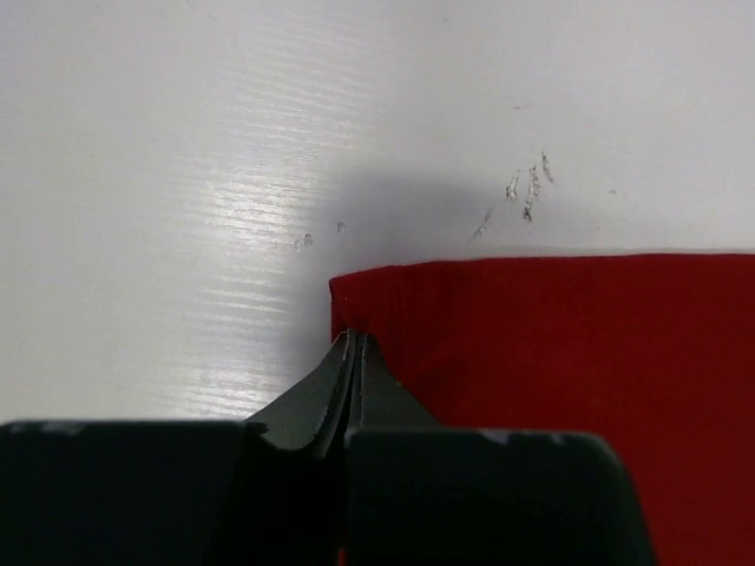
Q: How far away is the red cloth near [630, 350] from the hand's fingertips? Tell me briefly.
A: About 104 mm from the red cloth.
